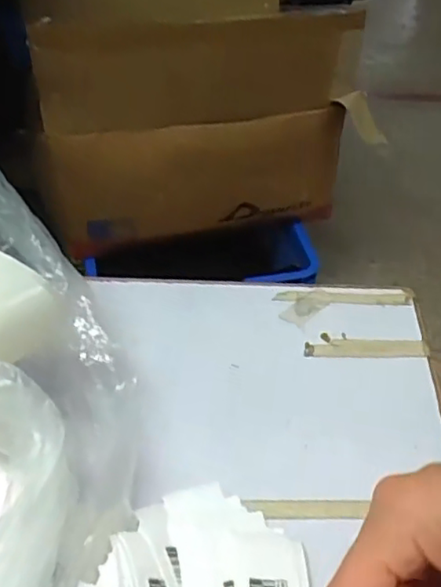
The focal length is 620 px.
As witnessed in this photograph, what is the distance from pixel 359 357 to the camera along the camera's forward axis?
0.373 metres

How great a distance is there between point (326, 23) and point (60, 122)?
42.3cm

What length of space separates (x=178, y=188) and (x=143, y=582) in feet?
2.828

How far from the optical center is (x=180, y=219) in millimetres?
1128

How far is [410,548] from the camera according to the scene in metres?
0.203

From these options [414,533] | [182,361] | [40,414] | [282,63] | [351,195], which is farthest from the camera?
[351,195]

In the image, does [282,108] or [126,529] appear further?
[282,108]

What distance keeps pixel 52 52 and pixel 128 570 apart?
78.9 cm

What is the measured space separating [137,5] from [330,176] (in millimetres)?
517

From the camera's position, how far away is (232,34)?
92.5cm

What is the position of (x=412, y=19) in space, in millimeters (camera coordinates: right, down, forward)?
(782, -1120, 2507)

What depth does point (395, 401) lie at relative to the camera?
357mm

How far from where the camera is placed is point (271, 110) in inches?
43.53

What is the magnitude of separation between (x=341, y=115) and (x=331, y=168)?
123mm

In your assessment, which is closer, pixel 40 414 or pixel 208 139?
pixel 40 414

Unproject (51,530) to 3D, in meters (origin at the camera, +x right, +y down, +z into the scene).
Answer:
(-0.064, 0.091, 0.243)

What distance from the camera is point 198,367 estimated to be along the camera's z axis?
0.363 m

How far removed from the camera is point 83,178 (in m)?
1.031

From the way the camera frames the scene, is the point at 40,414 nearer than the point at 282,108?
Yes

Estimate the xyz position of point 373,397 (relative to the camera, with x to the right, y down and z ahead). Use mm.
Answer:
(89, 61, 359)

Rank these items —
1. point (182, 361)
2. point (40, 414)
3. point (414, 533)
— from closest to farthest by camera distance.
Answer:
point (414, 533)
point (40, 414)
point (182, 361)

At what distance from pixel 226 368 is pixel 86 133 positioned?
70.2cm

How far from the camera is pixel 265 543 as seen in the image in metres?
0.286
